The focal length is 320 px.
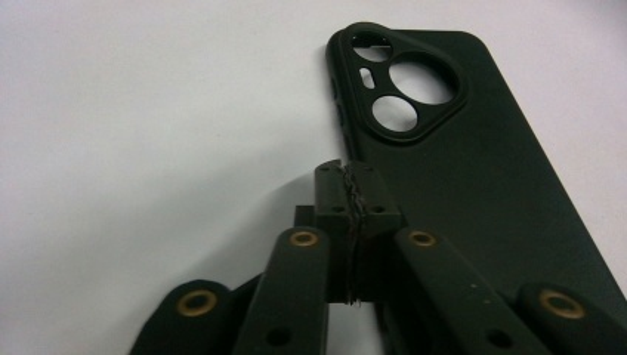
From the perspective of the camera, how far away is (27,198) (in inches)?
3.89

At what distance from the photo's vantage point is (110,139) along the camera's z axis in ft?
0.37

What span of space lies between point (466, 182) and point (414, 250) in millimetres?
59

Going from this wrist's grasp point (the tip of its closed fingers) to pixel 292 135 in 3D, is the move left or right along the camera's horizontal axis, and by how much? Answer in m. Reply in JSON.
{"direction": "left", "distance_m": 0.018}

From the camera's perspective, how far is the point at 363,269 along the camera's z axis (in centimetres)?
7.4

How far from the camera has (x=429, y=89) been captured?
0.14m

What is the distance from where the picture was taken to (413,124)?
13.3cm

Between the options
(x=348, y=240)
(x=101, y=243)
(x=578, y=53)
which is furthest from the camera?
(x=578, y=53)

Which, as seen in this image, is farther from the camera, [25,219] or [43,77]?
[43,77]

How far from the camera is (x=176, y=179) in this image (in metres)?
0.11

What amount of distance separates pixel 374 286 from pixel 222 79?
0.10 m

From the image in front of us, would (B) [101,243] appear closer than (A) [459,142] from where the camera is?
Yes

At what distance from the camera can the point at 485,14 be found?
7.00 inches

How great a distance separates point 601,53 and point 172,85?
221 millimetres

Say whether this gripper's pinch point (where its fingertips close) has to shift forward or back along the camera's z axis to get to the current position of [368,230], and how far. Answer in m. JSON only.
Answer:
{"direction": "back", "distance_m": 0.042}

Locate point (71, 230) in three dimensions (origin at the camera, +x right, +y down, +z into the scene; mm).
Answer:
(-73, 16, 96)

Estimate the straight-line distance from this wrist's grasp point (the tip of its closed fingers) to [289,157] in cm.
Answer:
2.4

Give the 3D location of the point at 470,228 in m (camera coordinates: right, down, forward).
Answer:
(0.051, 0.016, 0.104)

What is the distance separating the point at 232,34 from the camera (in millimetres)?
144

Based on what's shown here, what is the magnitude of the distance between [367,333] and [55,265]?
9.2cm

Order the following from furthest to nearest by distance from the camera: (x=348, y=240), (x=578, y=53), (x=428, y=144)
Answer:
(x=578, y=53) → (x=428, y=144) → (x=348, y=240)

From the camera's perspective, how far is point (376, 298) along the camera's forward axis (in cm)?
7.6

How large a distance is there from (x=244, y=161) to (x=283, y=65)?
51 millimetres

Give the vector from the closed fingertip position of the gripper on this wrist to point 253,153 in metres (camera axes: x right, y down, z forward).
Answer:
(-0.031, -0.016, 0.004)

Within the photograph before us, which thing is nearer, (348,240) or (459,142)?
(348,240)

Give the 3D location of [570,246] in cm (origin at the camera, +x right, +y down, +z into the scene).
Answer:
(8.5, 2.3, 10.6)

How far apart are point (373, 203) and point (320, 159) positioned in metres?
0.05
